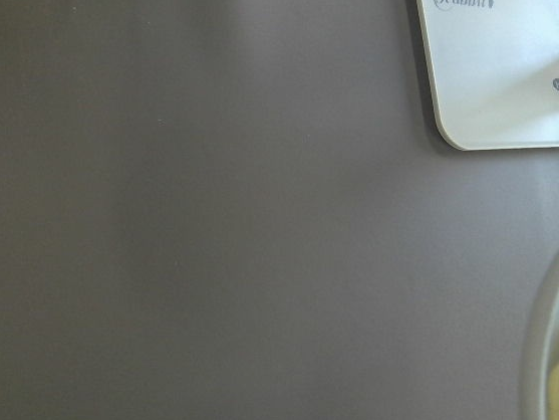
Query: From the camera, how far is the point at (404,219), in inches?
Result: 17.6
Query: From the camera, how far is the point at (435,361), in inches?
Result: 17.2
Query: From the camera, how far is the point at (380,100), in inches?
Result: 18.0
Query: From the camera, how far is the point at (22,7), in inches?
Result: 13.9
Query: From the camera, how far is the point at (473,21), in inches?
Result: 20.3
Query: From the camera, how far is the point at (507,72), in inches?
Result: 20.6
